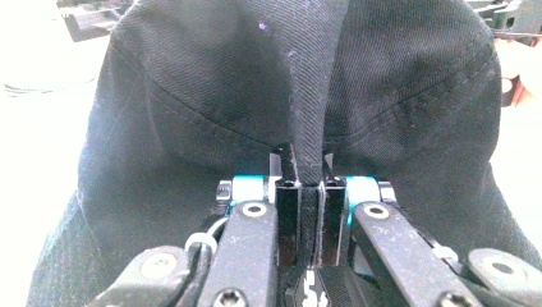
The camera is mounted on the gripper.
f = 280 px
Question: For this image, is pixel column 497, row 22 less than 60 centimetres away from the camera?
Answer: Yes.

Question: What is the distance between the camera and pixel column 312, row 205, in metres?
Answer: Looks like 0.084 metres.

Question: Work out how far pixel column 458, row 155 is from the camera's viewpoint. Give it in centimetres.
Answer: It's 14.3 centimetres away.

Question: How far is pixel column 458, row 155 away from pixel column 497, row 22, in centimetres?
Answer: About 17.0 centimetres, straight-line.

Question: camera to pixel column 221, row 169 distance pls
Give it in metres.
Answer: Roughly 0.112 metres from the viewpoint.

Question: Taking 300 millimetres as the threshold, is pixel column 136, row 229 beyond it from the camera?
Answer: No.

